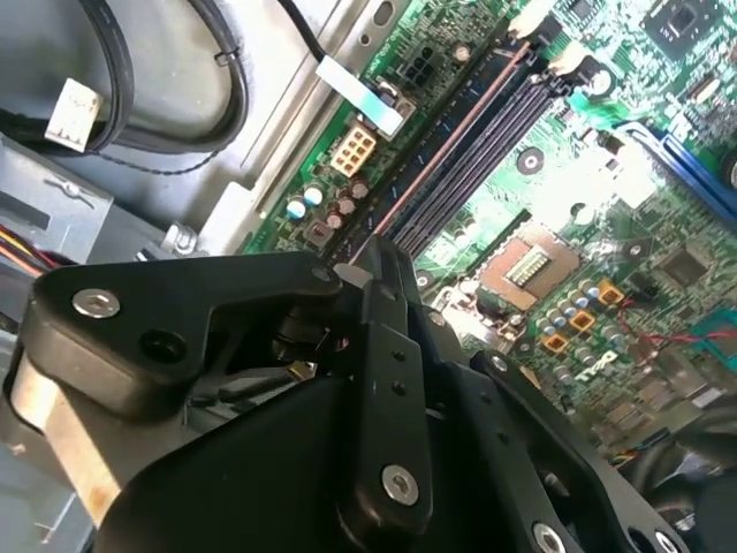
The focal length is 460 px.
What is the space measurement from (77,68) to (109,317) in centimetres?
17.0

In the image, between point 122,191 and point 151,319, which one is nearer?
point 151,319

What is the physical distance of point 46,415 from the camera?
67 mm

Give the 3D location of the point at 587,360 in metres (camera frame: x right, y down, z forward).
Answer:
(0.120, 0.046, 0.246)

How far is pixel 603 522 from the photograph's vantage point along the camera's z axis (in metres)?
0.08

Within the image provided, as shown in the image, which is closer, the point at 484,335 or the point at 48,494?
the point at 48,494

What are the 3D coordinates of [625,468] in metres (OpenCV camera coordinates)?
(0.131, 0.098, 0.229)

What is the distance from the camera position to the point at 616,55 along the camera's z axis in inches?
6.95

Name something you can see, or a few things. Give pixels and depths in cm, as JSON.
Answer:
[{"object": "ram", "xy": [443, 151], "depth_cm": 16.1}]

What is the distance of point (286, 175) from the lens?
207mm

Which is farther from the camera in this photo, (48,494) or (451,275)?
(451,275)

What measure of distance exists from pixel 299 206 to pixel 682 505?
8.50 inches

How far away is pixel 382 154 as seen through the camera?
7.44 inches

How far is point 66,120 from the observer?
0.564 ft

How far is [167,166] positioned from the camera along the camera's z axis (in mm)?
208

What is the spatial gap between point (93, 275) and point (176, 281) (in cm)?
1.3

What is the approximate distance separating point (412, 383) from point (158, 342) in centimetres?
4.4

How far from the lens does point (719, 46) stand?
0.18 metres
